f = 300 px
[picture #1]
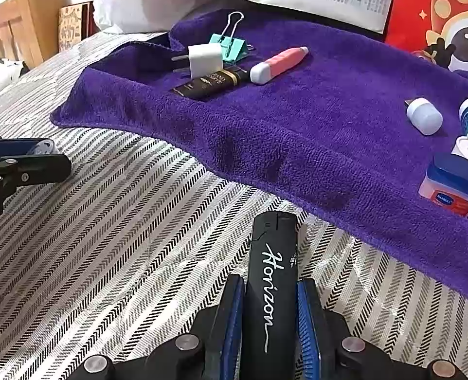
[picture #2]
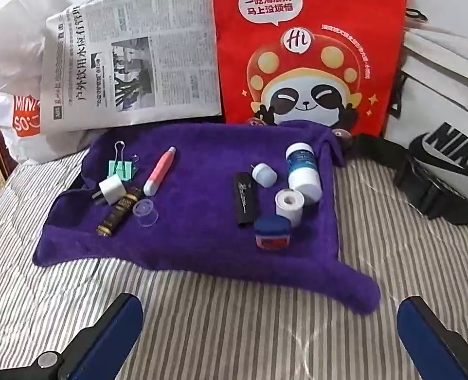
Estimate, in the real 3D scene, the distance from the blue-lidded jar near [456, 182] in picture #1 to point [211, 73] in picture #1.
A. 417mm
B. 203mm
B
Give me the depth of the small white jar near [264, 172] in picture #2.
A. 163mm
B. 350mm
B
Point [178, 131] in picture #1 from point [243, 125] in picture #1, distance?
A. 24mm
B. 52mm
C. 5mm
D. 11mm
B
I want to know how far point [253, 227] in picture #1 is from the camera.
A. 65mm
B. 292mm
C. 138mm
C
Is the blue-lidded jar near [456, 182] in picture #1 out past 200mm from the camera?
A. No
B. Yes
A
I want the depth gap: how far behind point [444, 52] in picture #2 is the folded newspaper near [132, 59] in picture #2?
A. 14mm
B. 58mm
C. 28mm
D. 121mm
D
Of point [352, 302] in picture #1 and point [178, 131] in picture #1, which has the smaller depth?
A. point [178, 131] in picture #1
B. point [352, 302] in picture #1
B
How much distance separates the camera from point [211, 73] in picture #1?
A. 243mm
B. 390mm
A
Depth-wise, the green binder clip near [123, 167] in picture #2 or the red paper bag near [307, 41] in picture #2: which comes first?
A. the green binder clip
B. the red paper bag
B
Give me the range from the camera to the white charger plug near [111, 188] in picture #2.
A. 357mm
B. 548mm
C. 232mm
A
